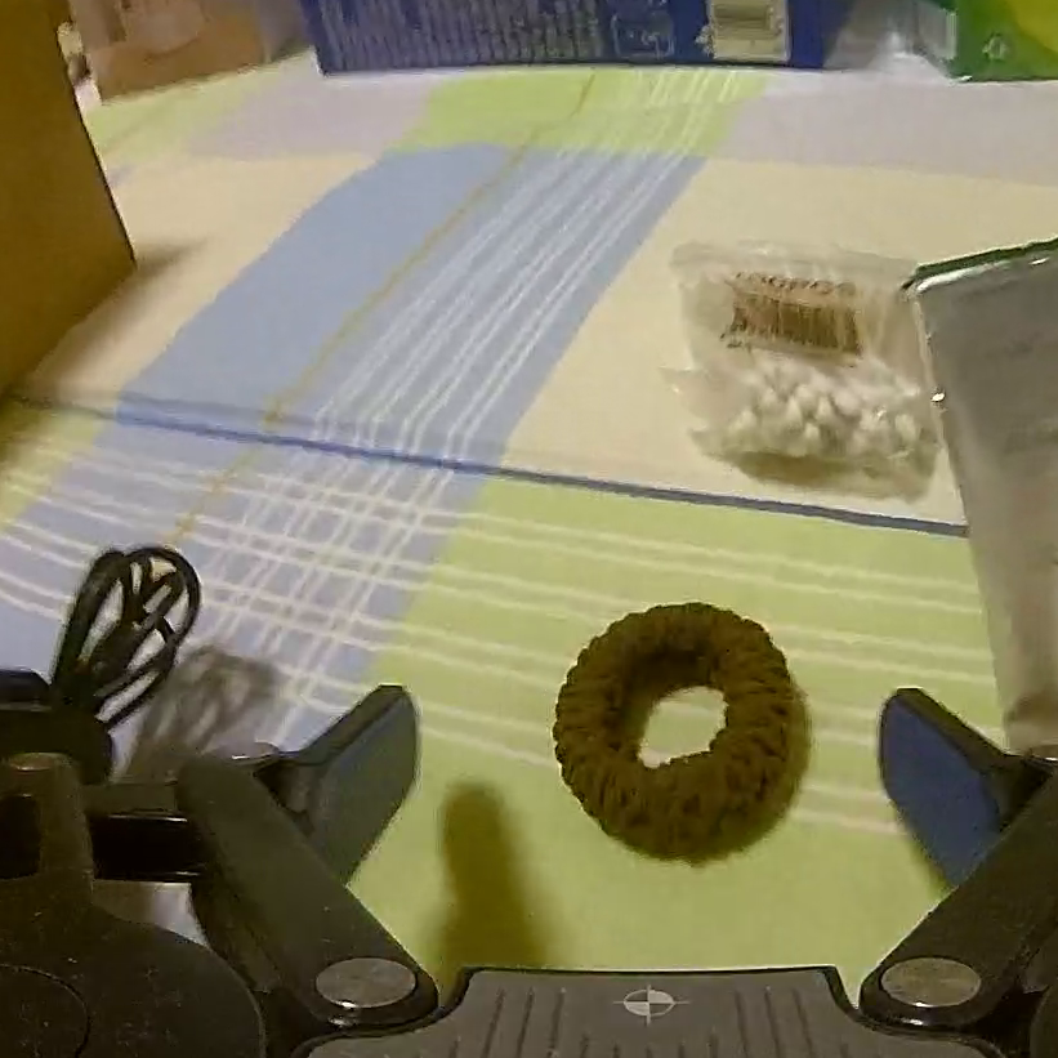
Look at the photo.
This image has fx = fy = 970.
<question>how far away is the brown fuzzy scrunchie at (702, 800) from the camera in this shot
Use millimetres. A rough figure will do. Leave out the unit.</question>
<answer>160</answer>
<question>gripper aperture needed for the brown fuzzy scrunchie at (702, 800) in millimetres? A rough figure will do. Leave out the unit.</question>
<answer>45</answer>
